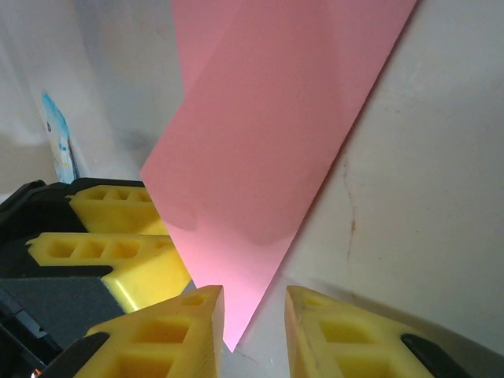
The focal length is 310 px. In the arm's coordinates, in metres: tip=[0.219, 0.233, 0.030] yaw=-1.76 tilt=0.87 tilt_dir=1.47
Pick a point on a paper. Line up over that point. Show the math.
Paper: at (268, 134)
Where the gripper would land: (300, 268)
Offset right in the picture ≈ -0.017 m
Offset up in the picture ≈ 0.044 m
Picture right, in the arm's axes = (cos(yaw), sin(yaw)) = (cos(-1.76), sin(-1.76)) = (-0.188, -0.982)
Picture up, in the arm's axes = (-sin(yaw), cos(yaw)) = (0.982, -0.188)
Move = offset right · picture right + offset up · picture up = -0.017 · (-0.188, -0.982) + 0.044 · (0.982, -0.188) = (0.046, 0.008) m
Goal = tip + move = (0.219, 0.233) + (0.046, 0.008) = (0.265, 0.241) m
Distance to move = √(0.046² + 0.008²) = 0.047 m
Lined up before the move (within 0.02 m)? 0.047 ≥ 0.02, so no
